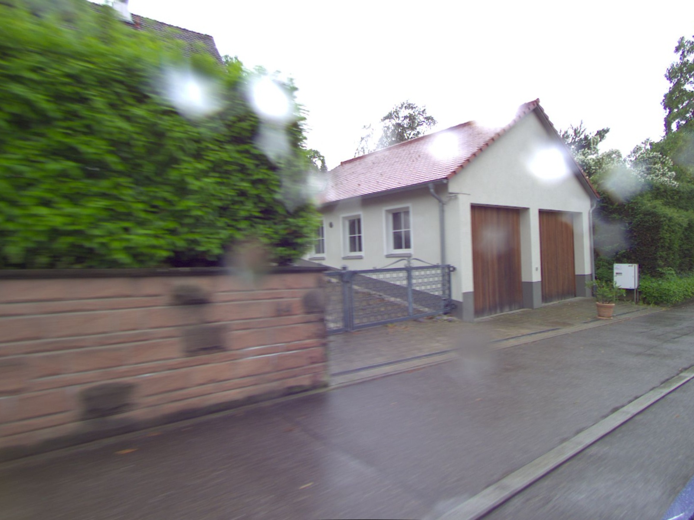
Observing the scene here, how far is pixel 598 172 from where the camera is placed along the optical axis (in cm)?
1640

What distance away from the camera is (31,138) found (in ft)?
11.5

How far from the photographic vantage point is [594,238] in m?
15.7

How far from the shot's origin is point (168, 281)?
3.92 m

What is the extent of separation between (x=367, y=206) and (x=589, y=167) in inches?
405

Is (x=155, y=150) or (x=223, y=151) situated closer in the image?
(x=155, y=150)

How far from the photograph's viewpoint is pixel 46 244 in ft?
11.3

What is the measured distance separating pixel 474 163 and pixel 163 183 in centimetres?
796

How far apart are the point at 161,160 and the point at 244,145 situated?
863 millimetres

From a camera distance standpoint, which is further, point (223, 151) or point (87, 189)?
point (223, 151)

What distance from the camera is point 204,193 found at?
170 inches

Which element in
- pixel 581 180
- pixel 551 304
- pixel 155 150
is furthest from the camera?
pixel 581 180

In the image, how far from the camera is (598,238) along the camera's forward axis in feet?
50.2

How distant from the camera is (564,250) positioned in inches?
537

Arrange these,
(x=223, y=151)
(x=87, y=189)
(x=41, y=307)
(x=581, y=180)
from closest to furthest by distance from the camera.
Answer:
(x=41, y=307) < (x=87, y=189) < (x=223, y=151) < (x=581, y=180)

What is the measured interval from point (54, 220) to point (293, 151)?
246 cm

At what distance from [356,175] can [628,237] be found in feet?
32.7

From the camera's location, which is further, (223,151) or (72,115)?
(223,151)

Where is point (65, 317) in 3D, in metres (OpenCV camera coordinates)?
(-2.18, 0.43, 3.46)

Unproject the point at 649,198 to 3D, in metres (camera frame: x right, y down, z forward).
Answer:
(11.68, -2.29, 16.04)

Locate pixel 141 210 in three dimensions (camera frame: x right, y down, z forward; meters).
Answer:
(-1.84, -0.43, 3.96)

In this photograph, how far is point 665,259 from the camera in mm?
13757

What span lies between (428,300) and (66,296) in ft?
26.0
